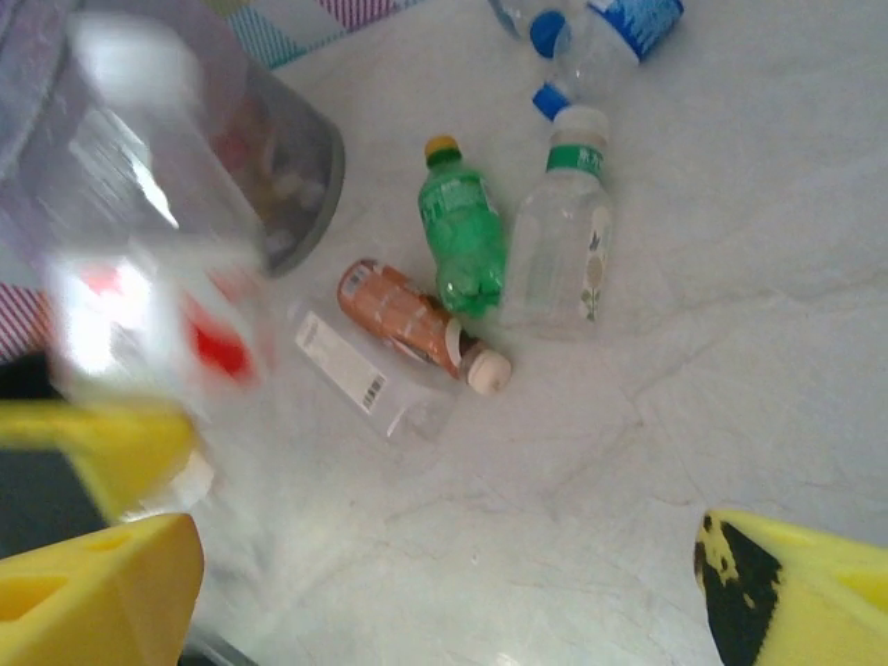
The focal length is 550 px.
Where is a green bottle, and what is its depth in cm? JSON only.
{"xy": [461, 236], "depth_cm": 41.1}
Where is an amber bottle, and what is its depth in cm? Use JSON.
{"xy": [410, 319], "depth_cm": 42.8}
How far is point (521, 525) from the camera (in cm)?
39.0
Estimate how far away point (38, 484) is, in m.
0.161
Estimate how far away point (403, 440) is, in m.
0.473
